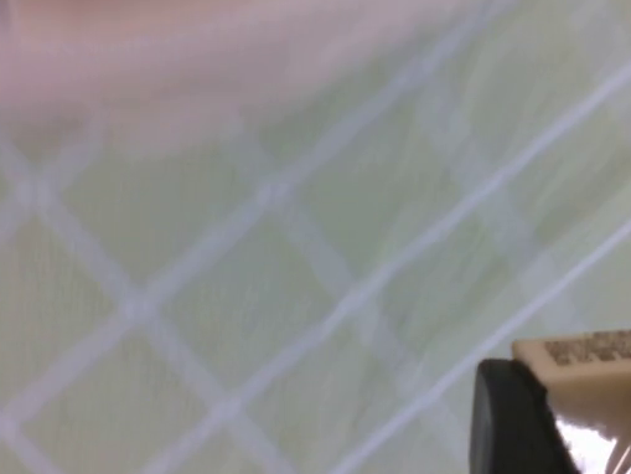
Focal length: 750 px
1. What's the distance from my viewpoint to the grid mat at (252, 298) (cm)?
22.4 centimetres
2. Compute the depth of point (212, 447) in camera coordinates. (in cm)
23.2 centimetres
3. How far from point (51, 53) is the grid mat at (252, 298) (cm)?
8.7 centimetres
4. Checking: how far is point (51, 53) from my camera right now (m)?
0.198 metres
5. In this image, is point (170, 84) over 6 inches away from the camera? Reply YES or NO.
YES
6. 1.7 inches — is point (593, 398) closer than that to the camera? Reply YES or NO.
NO
